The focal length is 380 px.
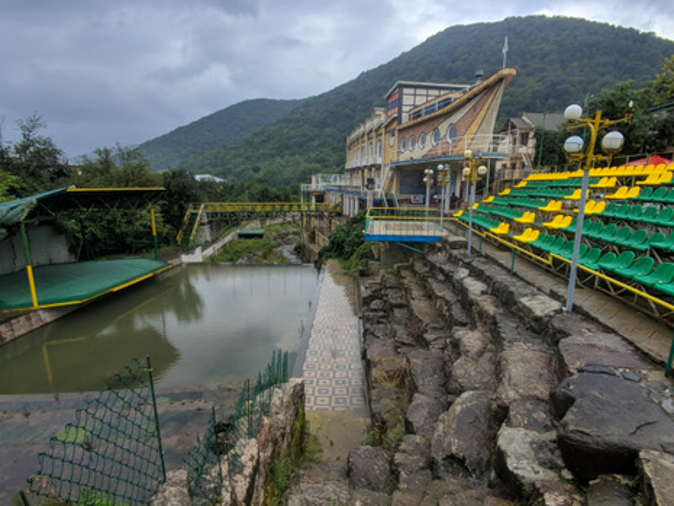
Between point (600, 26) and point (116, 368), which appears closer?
point (116, 368)

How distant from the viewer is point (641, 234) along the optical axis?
7.15 meters

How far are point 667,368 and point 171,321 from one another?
39.3ft

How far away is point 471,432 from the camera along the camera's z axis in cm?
462

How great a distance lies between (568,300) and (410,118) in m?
20.5

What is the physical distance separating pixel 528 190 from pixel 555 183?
131cm

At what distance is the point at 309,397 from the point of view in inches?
296

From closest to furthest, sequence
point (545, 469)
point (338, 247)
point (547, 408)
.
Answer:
point (545, 469)
point (547, 408)
point (338, 247)

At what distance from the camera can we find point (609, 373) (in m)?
4.00

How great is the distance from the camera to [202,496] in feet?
11.5

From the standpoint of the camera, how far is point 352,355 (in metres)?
9.24

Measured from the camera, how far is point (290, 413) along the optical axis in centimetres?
579

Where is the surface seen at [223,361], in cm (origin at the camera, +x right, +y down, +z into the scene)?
(-275, 265, 921)

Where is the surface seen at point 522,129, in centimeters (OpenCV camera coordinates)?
(1524, -1012, 3077)

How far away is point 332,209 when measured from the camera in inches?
1181

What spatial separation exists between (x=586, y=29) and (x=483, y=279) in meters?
90.3

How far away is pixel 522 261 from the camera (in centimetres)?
981

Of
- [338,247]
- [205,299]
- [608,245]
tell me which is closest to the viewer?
[608,245]

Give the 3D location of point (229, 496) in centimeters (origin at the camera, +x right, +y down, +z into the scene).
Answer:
(-100, 227, 353)

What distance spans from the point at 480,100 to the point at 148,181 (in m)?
19.9

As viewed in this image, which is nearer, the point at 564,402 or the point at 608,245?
the point at 564,402

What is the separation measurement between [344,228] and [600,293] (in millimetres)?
15288

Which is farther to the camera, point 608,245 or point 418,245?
point 418,245
